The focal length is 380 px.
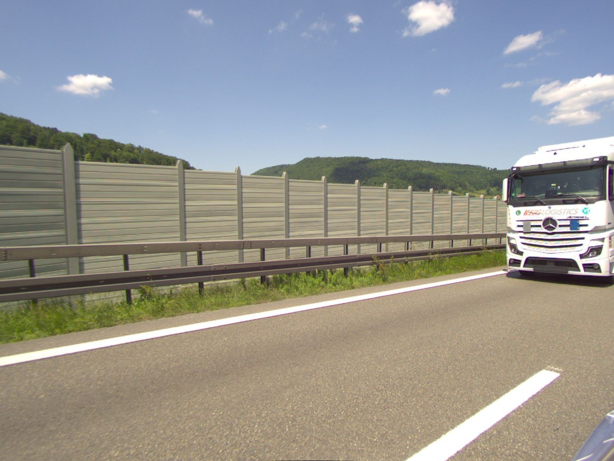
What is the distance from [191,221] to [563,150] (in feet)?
35.8

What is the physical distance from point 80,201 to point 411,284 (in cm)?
878

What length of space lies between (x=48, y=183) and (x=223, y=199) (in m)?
4.82

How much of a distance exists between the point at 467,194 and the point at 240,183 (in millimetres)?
15799

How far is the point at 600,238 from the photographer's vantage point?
30.5 ft

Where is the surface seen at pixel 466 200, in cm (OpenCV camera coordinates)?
(974, -175, 2300)

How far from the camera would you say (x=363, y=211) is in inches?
673

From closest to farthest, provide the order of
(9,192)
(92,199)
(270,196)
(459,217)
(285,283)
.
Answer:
(285,283) < (9,192) < (92,199) < (270,196) < (459,217)

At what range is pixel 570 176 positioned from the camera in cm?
1154

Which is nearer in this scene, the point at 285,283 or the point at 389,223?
the point at 285,283

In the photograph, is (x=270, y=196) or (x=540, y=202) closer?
(x=540, y=202)

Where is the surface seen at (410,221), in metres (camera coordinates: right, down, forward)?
(5.25, -0.43, 19.30)

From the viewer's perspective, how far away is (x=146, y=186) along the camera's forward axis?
436 inches

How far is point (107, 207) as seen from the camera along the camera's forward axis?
10481 mm

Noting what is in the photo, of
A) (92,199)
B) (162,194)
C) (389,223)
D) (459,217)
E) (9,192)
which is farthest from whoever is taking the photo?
(459,217)

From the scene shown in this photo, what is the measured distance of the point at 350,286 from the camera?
8.91 m

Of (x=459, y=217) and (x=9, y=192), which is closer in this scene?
(x=9, y=192)

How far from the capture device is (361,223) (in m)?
17.0

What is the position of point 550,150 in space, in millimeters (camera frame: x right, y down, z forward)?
(6985, -2210, 10771)

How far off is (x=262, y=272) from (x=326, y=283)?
1.79m

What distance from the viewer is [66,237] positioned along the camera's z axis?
32.4 feet

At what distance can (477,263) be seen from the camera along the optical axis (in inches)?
512

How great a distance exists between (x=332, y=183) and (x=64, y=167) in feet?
30.8
